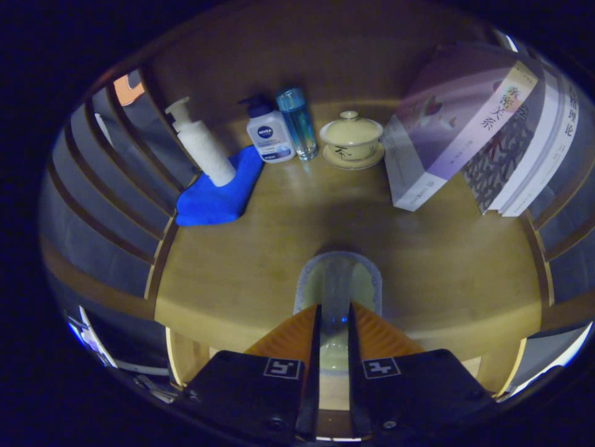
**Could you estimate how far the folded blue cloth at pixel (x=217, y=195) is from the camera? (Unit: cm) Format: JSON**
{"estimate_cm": 28.0}

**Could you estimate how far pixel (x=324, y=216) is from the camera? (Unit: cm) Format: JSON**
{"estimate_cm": 23.0}

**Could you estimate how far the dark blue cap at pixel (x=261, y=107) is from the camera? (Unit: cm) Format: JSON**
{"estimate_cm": 22.3}

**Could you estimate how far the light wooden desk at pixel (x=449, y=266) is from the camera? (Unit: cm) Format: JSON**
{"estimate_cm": 14.8}

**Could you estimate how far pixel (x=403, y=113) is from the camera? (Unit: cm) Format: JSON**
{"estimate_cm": 18.7}

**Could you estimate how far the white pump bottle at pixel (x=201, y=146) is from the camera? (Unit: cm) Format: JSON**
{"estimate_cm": 24.2}

